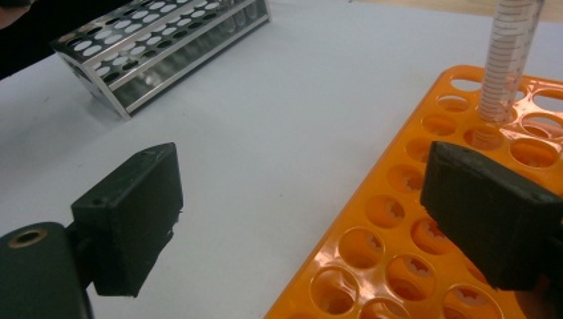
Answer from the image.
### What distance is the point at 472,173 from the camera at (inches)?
2.9 inches.

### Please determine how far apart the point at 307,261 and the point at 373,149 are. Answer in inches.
4.9 inches.

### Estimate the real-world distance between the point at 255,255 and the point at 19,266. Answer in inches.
5.8 inches.

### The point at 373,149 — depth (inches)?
8.9 inches.

